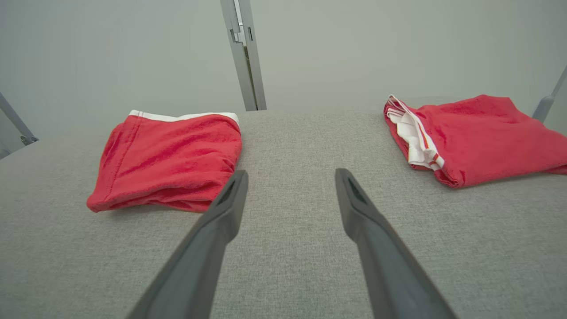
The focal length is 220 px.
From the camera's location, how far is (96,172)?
0.316 m

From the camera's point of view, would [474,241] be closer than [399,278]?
No

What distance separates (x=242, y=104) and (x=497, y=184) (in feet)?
2.284

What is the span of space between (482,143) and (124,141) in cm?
42.9

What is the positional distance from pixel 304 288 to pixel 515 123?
345 mm

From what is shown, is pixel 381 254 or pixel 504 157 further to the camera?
pixel 504 157

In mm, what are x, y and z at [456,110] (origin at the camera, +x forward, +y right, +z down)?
(317, 256, -71)

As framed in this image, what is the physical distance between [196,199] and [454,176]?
25.8 centimetres

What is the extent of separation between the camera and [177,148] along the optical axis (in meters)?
0.279

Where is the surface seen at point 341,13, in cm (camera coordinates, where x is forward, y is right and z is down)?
(59.6, 16.1, -40.0)

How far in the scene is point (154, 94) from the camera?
763 millimetres

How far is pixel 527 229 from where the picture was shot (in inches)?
7.16

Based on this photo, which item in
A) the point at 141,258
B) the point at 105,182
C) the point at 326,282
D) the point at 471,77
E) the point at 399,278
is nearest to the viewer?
the point at 399,278

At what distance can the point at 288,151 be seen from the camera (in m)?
0.302

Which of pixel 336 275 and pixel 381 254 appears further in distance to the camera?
pixel 336 275

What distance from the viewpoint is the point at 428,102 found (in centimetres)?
41.3

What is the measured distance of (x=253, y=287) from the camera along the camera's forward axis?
17.0 cm

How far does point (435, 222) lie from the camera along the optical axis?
0.644 ft

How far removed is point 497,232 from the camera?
0.183m

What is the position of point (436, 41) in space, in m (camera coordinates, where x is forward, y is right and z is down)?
(0.616, 0.442, -0.339)

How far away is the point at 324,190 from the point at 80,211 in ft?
0.950

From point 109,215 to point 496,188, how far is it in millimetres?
419

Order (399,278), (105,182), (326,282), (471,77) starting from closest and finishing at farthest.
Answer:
(399,278)
(326,282)
(105,182)
(471,77)
